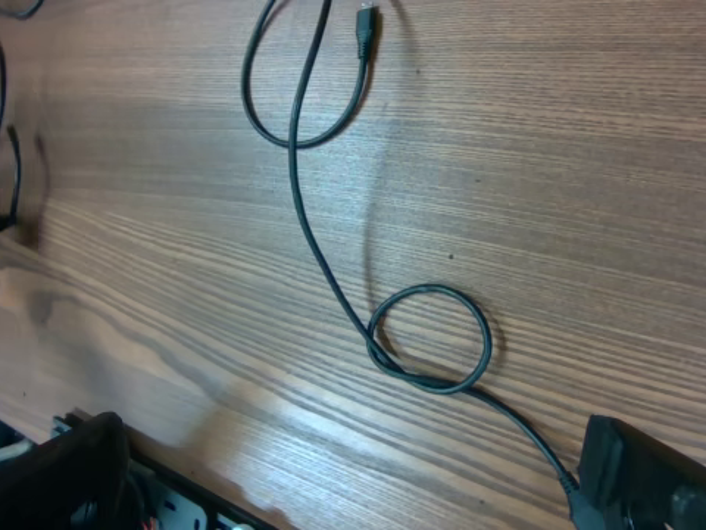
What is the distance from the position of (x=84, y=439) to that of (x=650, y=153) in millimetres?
318

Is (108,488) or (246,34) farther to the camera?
(246,34)

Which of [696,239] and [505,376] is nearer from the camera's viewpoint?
[696,239]

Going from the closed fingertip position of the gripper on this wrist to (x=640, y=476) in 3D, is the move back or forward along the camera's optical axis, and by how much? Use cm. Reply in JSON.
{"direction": "back", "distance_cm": 1.8}

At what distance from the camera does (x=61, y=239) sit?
0.561 meters

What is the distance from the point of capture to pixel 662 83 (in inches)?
11.05

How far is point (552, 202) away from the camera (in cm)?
30.9

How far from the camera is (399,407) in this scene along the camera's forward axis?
1.171 ft

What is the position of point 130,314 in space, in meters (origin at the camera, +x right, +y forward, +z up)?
(-0.232, 0.500, -0.051)

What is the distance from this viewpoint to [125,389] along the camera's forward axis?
1.647 ft

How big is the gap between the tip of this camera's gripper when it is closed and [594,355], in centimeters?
25.2

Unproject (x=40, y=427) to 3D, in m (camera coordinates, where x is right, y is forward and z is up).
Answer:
(-0.373, 0.573, -0.194)

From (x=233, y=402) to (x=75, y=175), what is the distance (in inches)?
12.98

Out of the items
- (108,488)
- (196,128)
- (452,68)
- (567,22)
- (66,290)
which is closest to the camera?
(108,488)

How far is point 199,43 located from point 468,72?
27.4 centimetres

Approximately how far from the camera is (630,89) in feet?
0.947

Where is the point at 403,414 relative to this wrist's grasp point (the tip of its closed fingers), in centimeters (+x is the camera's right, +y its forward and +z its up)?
(3.6, 26.1, -7.7)

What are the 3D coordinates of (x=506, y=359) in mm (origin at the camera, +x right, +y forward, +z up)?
(104, 321, -64)

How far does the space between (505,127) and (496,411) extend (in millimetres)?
195

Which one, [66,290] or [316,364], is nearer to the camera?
[316,364]

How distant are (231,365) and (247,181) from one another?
0.167 meters

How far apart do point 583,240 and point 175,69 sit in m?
0.410

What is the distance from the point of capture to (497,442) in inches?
12.70

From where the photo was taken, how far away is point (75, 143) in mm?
551

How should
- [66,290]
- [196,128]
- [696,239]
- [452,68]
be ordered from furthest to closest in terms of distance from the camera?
[66,290] → [196,128] → [452,68] → [696,239]

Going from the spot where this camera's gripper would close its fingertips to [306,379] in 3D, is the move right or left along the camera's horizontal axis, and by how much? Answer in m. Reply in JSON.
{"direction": "left", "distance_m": 0.040}

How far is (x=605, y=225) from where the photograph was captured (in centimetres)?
29.4
